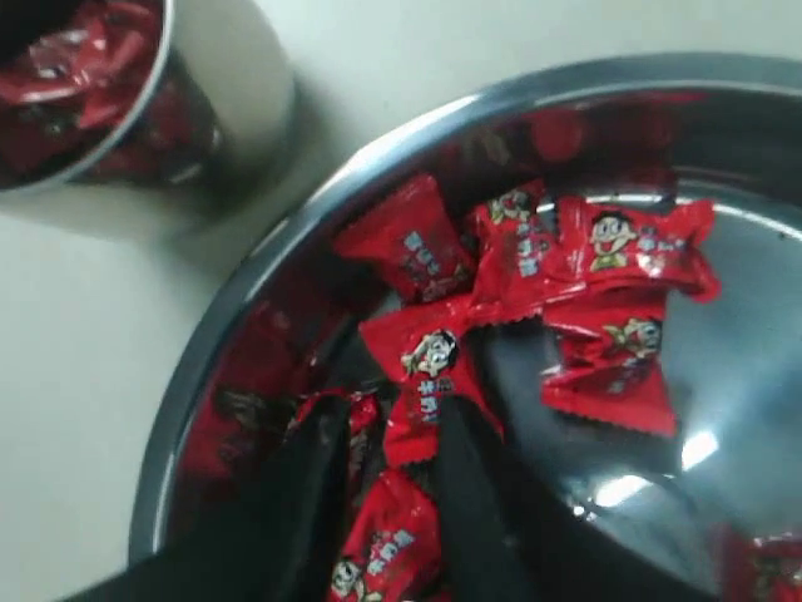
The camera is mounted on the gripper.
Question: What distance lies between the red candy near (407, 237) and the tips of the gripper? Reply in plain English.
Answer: The gap between the jaw tips and the red candy near (407, 237) is about 50 mm.

